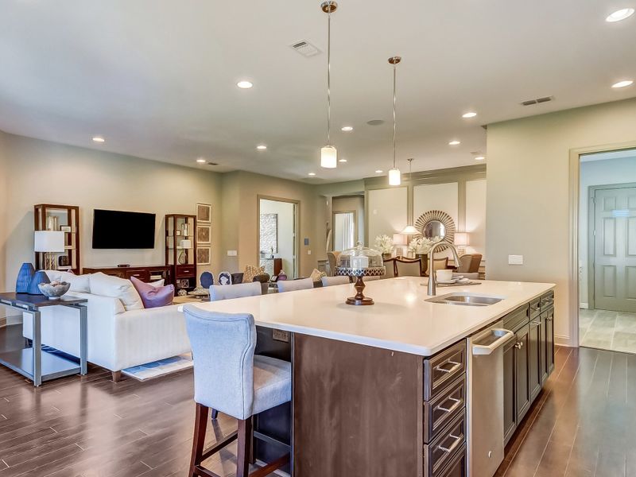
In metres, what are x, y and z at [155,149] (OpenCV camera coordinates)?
(-2.86, -1.56, 6.76)

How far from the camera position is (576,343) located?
4972mm

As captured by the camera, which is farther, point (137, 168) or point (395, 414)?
point (137, 168)

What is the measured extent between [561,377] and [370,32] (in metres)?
3.51

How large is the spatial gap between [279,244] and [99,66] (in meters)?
8.37

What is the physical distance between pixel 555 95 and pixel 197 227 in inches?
259

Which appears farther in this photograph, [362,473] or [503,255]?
[503,255]

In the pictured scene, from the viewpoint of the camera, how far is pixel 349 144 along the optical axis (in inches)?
260

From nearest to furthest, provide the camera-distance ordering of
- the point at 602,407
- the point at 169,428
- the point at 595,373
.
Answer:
the point at 169,428
the point at 602,407
the point at 595,373

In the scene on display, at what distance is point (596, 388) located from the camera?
359cm

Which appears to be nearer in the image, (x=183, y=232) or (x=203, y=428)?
(x=203, y=428)

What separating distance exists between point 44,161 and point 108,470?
5.74 meters

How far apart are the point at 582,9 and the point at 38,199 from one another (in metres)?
7.08

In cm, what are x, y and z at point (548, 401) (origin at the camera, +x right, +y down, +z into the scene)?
(180, 128, 326)

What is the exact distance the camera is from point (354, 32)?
10.1 feet

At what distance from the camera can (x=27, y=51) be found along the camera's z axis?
124 inches

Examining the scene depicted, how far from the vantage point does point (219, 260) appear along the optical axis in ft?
29.2

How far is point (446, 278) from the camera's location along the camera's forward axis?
12.1 feet

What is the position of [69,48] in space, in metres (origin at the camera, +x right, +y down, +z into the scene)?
(-2.05, -1.57, 3.13)

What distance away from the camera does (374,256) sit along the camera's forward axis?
7.80 feet

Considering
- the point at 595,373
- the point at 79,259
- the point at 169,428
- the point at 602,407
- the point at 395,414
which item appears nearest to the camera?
the point at 395,414

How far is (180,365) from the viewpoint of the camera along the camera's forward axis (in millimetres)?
3896

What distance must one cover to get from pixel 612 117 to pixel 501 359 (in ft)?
13.3
